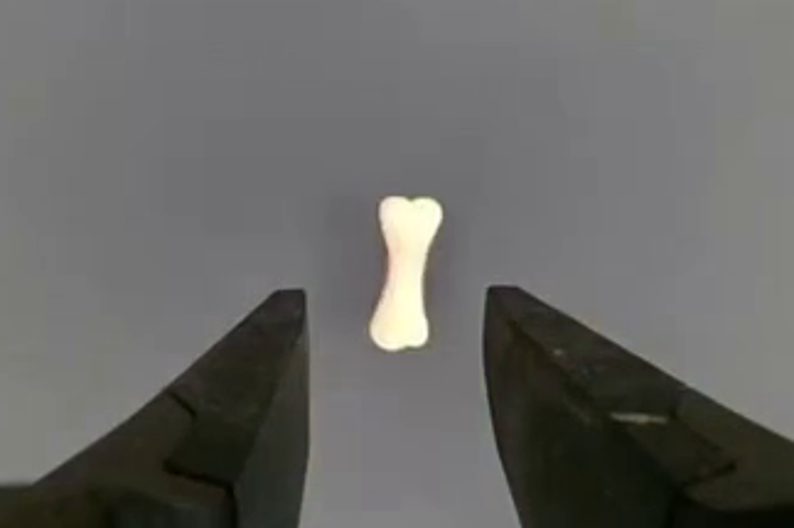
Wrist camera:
Would the tool's pointing direction hit within 2.8 cm of the white bone at (411, 217)? (Y/N) -> Y
How far forward must the end effector still travel before its fingertips draw level with the white bone at (411, 217)? Round it. Tell me briefly. -> Around 2 cm forward.
